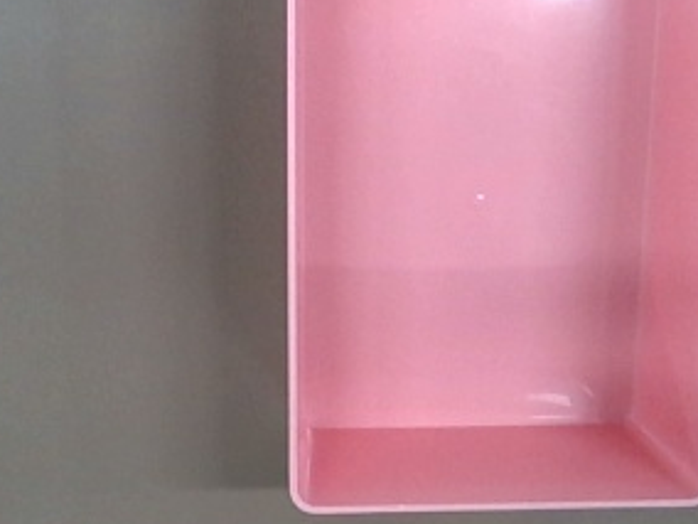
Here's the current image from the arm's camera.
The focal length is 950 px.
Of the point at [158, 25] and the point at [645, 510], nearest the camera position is the point at [158, 25].
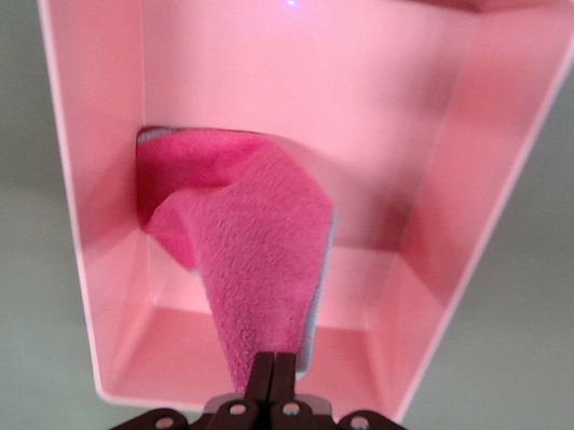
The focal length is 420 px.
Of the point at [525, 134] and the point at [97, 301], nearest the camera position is the point at [525, 134].
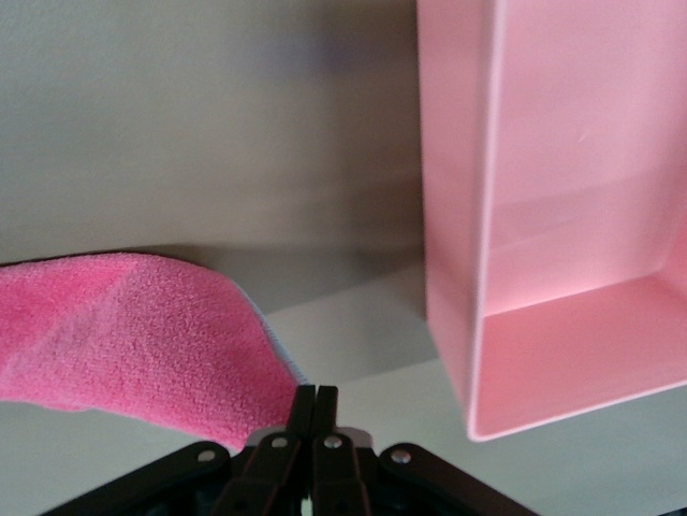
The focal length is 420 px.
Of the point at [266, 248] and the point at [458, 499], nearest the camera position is the point at [458, 499].
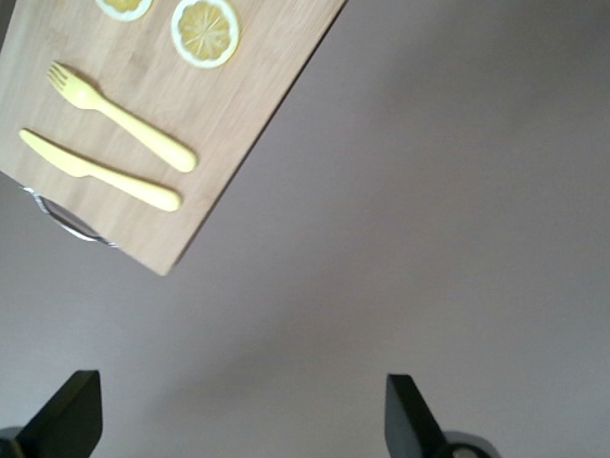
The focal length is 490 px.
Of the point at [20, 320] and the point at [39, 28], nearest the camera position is the point at [39, 28].
